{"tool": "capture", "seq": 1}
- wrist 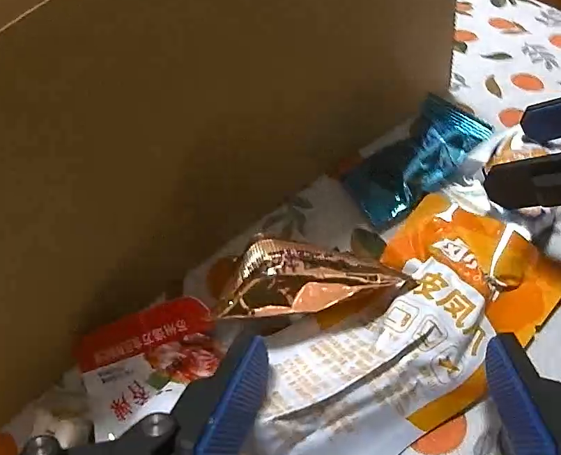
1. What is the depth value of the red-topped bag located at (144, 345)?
14.6cm, roughly.
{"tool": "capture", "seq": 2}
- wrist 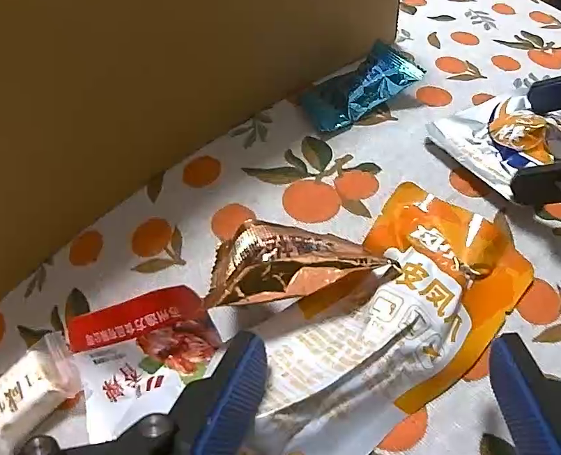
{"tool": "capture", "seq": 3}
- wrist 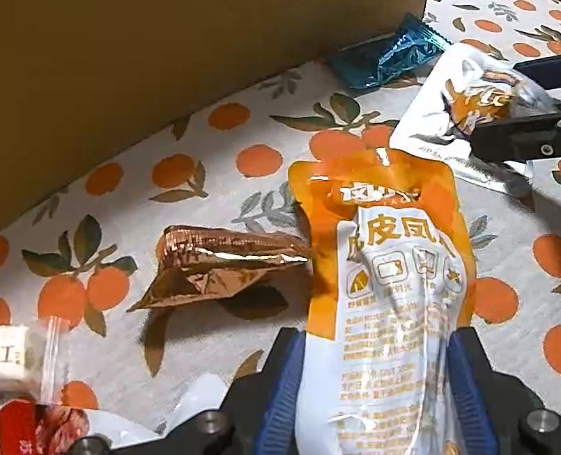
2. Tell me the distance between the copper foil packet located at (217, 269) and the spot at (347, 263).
Close to 4.1cm.
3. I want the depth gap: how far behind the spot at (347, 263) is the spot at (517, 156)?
Depth difference is 2.0cm.
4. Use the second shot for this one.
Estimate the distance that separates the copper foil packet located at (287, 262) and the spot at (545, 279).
Close to 10.7cm.
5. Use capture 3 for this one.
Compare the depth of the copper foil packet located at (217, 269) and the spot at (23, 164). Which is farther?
The spot at (23, 164) is more distant.
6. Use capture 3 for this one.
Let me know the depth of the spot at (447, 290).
It's about 12.2cm away.
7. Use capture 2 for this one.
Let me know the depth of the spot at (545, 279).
Close to 14.9cm.
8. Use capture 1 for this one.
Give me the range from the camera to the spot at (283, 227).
Close to 18.6cm.
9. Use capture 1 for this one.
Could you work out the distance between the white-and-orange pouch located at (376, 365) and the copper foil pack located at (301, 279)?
About 3.5cm.
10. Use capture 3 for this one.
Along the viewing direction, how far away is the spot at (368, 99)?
I'd say 21.1cm.
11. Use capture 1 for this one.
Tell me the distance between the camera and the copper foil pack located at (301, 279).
13.3cm or so.
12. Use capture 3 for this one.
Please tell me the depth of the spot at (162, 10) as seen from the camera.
Maybe 16.3cm.
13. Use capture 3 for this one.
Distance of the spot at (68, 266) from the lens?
It's about 16.4cm away.
